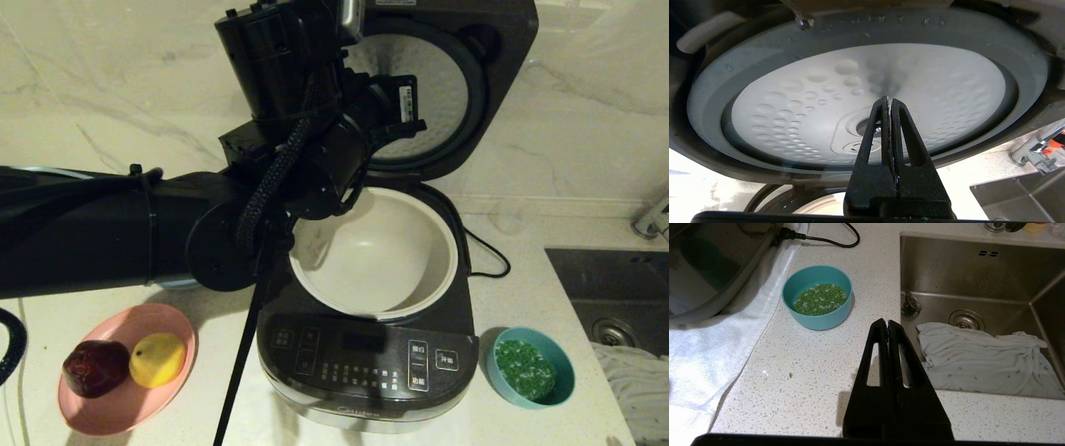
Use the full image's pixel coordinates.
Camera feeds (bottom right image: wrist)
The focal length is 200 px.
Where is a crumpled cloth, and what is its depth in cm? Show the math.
Location: (984, 359)
Opposite edges: (922, 354), (1051, 365)
Size in the image = √((1051 − 922)² + (365 − 354)²) = 129 px
Real size ≈ 36.7 cm
Depth = focal length × real size / size in the image = 200 × 36.7 / 129 = 56.9 cm
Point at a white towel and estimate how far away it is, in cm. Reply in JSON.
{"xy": [715, 346], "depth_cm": 32.2}
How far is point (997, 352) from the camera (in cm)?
56.7
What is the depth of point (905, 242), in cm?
50.8
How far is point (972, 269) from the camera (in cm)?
56.2
